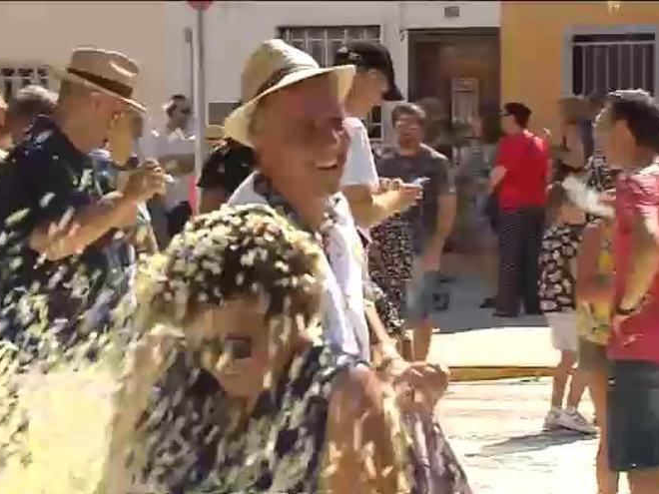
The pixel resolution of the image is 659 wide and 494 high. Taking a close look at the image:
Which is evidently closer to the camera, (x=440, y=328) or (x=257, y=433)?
(x=257, y=433)

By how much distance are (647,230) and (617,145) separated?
0.62m

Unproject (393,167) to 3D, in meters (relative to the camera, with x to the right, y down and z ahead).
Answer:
(0.33, -0.41, 14.87)

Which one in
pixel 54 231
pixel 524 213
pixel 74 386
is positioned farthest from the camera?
pixel 524 213

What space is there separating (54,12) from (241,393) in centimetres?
2206

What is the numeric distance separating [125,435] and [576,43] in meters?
21.2

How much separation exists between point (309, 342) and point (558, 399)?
7.83m

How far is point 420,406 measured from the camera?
5.03 meters

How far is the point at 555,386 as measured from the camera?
12253mm

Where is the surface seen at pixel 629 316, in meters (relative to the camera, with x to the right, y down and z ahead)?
(0.83, 0.19, 7.95)

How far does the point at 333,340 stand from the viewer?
4.83m

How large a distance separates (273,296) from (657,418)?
11.8 ft

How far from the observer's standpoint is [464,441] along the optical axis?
12015 millimetres

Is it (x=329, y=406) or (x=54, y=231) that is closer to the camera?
(x=329, y=406)

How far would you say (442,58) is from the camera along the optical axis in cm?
2614

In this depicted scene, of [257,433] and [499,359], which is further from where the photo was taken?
[499,359]

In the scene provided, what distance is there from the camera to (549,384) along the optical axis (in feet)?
49.3

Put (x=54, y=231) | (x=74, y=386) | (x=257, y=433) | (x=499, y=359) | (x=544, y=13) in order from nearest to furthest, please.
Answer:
(x=257, y=433) → (x=74, y=386) → (x=54, y=231) → (x=499, y=359) → (x=544, y=13)

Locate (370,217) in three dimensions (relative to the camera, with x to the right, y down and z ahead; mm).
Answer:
(112, -81, 7836)

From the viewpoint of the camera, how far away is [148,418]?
14.7ft

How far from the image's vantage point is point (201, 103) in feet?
56.7

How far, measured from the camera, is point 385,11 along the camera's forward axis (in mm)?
25885

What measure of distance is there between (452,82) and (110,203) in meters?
18.3
